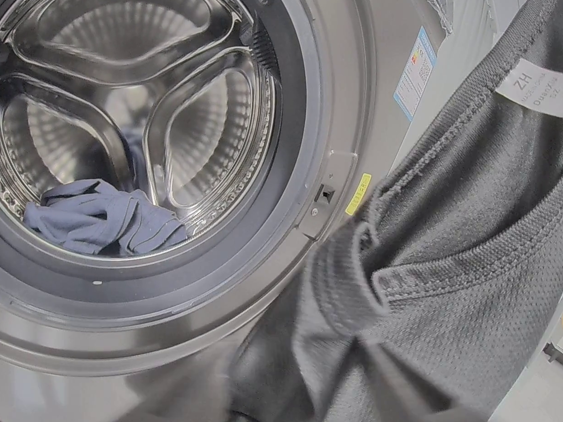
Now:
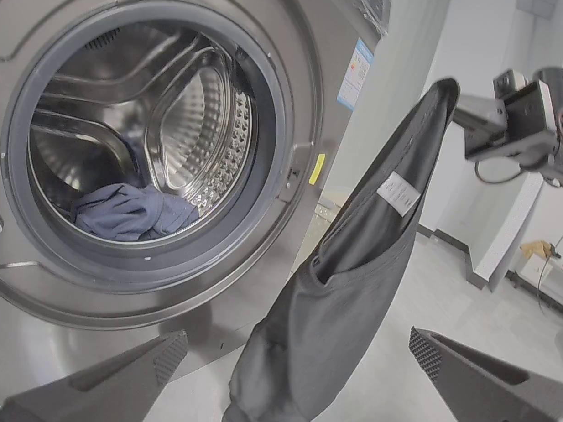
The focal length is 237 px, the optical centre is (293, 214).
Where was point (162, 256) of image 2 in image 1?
[114, 284]
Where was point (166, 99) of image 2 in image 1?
[181, 93]
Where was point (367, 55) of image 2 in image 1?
[429, 52]
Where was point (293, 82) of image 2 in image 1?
[336, 55]
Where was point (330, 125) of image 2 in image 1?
[380, 134]
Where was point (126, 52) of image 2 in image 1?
[143, 34]
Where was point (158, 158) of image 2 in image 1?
[160, 162]
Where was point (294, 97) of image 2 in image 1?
[336, 78]
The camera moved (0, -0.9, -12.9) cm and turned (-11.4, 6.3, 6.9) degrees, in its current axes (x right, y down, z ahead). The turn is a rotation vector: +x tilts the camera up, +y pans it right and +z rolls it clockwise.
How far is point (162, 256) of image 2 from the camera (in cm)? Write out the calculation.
Same point in image 1: (114, 284)
Lens distortion: too large to triangulate
Depth by eye ~ 31.7 cm
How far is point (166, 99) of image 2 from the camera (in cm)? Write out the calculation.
Same point in image 1: (181, 93)
Lens distortion: too large to triangulate
Depth by eye ~ 41.9 cm
